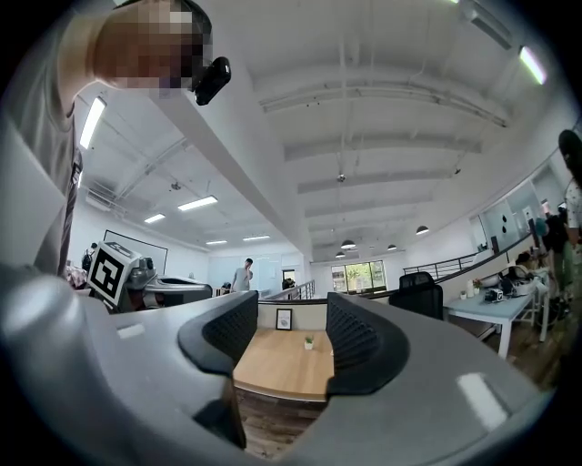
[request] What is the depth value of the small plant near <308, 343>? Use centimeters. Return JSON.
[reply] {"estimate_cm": 75.7}
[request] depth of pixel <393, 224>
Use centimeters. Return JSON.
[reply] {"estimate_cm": 589.7}
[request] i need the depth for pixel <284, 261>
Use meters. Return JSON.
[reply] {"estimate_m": 6.314}
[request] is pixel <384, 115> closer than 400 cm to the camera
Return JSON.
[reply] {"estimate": true}
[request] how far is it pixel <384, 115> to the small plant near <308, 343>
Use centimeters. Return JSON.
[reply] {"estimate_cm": 343.7}
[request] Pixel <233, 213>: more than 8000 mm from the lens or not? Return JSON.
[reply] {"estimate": false}
